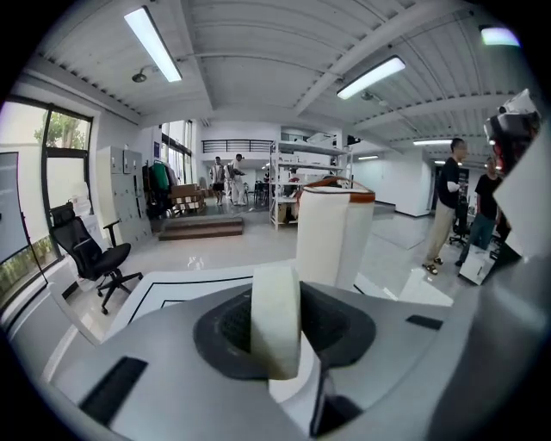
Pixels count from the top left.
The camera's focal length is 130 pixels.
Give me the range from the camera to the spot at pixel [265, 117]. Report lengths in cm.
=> Its depth is about 271.0 centimetres.
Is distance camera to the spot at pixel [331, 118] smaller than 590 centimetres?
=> Yes
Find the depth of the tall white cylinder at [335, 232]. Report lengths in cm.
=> Approximately 18.8 centimetres.
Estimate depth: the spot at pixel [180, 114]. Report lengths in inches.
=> That's 77.4 inches.
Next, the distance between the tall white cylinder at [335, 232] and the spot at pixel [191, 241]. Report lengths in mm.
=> About 2690 millimetres, straight-line.
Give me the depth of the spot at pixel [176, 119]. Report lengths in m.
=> It's 2.048 metres away.
